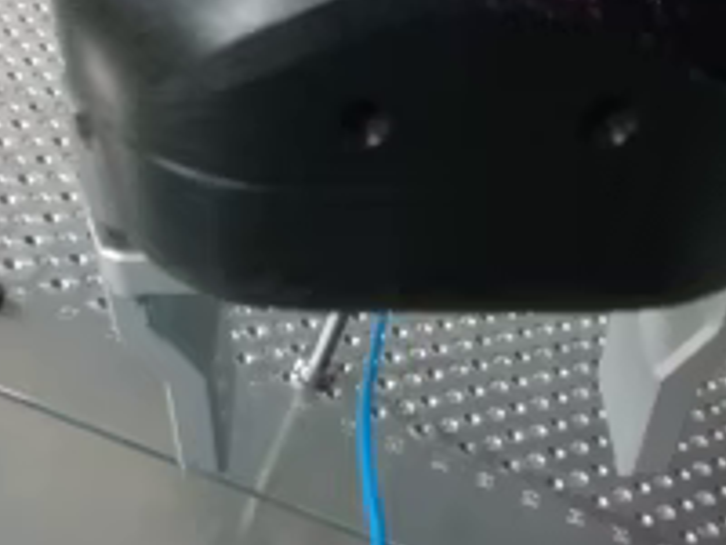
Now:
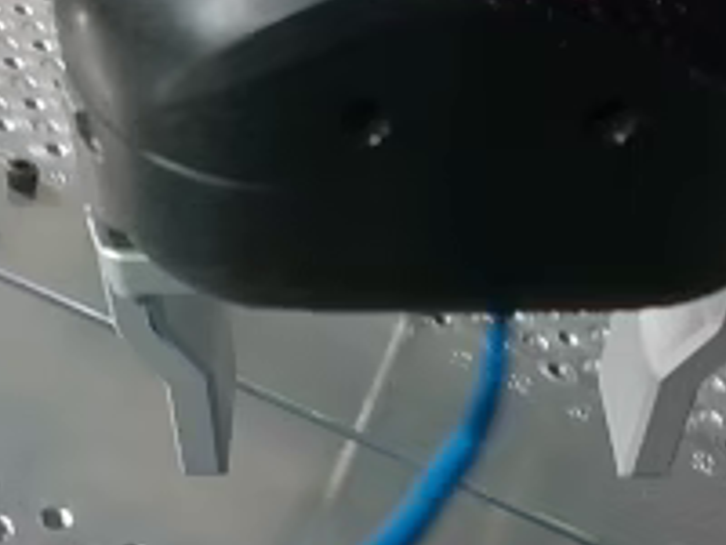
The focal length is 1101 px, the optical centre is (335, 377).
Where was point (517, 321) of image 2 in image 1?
[389, 390]
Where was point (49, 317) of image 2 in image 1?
[33, 422]
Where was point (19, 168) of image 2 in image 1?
out of view
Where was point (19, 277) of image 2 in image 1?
[5, 388]
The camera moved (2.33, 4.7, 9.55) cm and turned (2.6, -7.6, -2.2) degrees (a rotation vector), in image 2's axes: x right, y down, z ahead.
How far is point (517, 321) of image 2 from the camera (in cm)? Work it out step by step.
Match in image 1: (389, 390)
Lens distortion: small
Without the rotation = (389, 390) rotated by (-2.6, 7.6, 2.2) degrees = (536, 446)
Shift in y = 446 − 321 = 125 px
Pixels from centre = 446 − 377 = 69 px
Depth = (focal length × move down − pixels from centre × move ahead) / shift = (1101 × 4.7 − 69 × 9.55) / 125 = (5174.7 − 658.95) / 125 = 4515.75 / 125 = 36.1 cm
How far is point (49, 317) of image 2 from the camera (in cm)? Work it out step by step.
Match in image 1: (33, 422)
Lens distortion: small
Without the rotation = (33, 422) rotated by (-2.6, 7.6, 2.2) degrees = (182, 462)
Shift in y = 462 − 317 = 145 px
Pixels from centre = 462 − 377 = 85 px
Depth = (focal length × move down − pixels from centre × move ahead) / shift = (1101 × 4.7 − 85 × 9.55) / 145 = (5174.7 − 811.75) / 145 = 4362.95 / 145 = 30.1 cm
